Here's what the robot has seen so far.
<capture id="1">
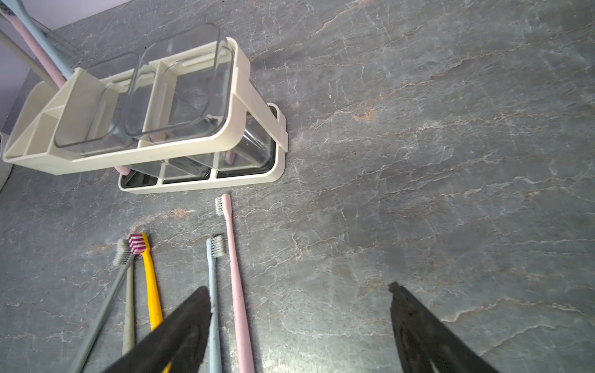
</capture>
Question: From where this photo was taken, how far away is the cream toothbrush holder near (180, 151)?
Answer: around 15.7cm

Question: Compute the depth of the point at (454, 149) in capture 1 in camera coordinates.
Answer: around 18.3cm

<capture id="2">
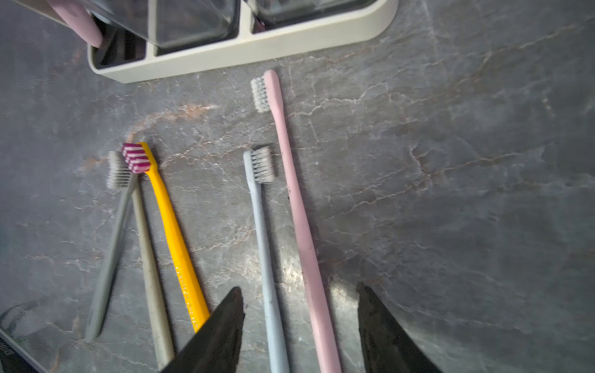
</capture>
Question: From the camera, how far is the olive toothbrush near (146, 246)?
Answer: around 17.2cm

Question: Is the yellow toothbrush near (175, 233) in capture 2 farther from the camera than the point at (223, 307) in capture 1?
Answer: no

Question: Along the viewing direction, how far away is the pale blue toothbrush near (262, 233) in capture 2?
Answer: around 13.2cm

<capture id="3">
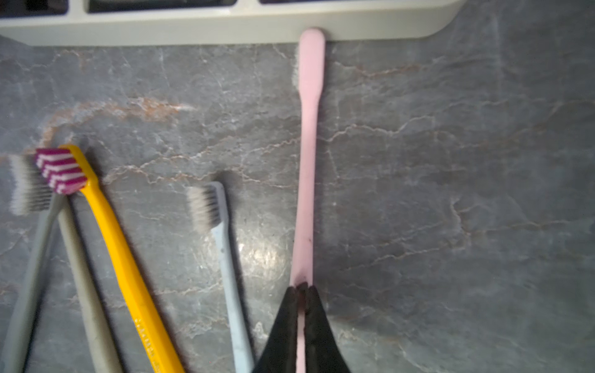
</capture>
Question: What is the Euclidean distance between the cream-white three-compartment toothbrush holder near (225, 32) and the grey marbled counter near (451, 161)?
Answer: around 10.6cm

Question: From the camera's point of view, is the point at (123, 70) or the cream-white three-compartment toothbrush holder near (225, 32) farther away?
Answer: the point at (123, 70)

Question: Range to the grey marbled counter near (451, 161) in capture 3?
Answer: around 8.7cm

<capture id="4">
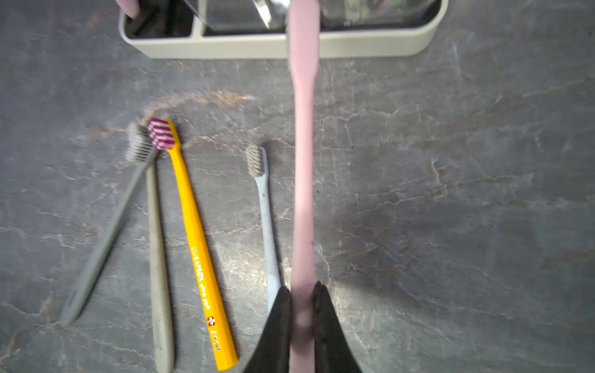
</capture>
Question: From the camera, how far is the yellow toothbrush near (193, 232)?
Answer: around 15.5cm

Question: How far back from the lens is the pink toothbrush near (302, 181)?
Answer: around 8.8cm

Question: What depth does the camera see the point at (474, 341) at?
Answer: around 12.0cm

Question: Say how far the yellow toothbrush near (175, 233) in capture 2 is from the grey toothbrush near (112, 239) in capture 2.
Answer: around 7.4cm

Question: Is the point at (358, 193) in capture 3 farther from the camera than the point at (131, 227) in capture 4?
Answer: no

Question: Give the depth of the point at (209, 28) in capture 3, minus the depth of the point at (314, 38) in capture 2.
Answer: -2.6cm

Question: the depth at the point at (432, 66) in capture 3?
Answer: around 8.3cm

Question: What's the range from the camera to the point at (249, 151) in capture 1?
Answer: around 19.1cm

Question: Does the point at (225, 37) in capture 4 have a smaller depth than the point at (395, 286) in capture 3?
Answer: no

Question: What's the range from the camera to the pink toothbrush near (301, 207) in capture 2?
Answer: around 12.1cm

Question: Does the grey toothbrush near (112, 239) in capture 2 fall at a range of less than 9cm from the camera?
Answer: no

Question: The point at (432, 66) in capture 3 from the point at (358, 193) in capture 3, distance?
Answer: around 5.6cm

